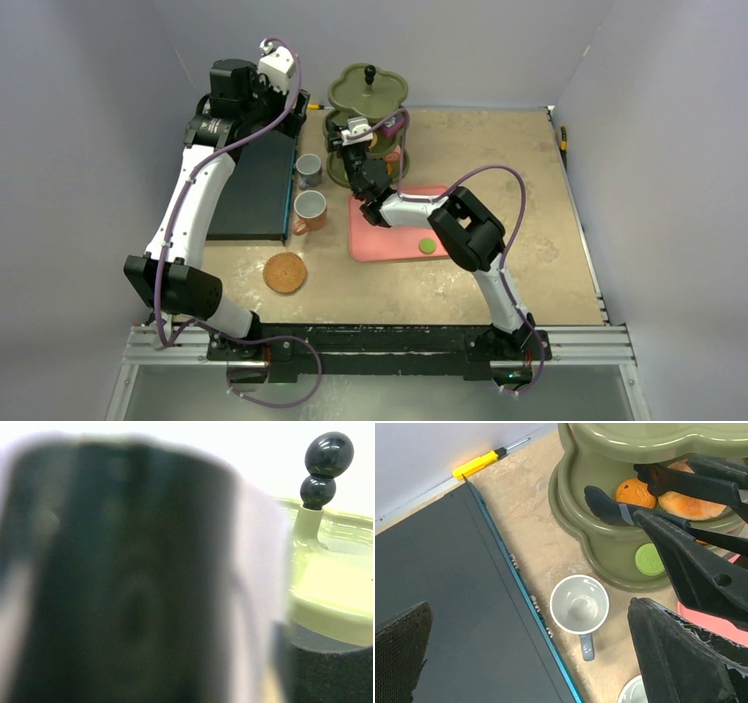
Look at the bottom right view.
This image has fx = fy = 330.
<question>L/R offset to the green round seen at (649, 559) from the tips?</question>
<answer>Should be 0.142 m to the right.</answer>
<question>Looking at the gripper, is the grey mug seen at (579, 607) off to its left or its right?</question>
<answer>Going by the photo, right.</answer>
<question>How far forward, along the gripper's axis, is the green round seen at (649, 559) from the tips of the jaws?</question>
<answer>Looks like 0.218 m.</answer>
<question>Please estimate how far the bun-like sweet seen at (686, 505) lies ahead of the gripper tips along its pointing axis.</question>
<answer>About 0.124 m.</answer>
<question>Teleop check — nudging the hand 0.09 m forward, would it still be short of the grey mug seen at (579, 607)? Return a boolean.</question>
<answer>True</answer>
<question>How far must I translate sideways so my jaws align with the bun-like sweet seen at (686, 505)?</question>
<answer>0.116 m to the right, roughly.</answer>
